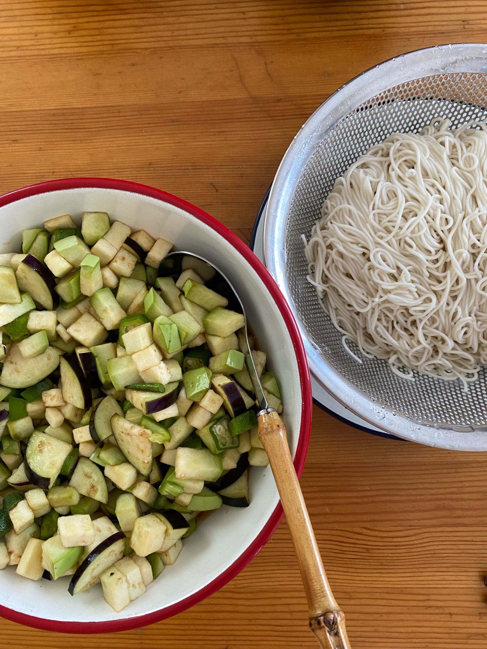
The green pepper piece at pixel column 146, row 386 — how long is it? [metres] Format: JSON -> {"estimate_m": 0.02}
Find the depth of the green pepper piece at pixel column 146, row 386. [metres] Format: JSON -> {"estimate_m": 0.36}
